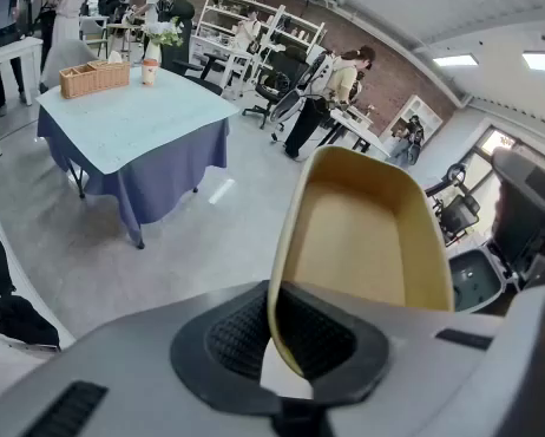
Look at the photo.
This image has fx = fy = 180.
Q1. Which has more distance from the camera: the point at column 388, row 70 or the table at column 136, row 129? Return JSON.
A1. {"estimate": "point at column 388, row 70"}

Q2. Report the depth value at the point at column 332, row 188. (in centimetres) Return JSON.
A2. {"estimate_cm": 17.8}

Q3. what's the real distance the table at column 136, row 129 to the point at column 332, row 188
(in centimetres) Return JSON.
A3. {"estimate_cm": 61.7}

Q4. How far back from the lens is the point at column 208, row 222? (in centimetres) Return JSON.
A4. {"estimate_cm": 115.1}

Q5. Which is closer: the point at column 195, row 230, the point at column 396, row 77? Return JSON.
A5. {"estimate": "point at column 195, row 230"}

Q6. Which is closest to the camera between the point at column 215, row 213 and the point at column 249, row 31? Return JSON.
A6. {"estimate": "point at column 215, row 213"}

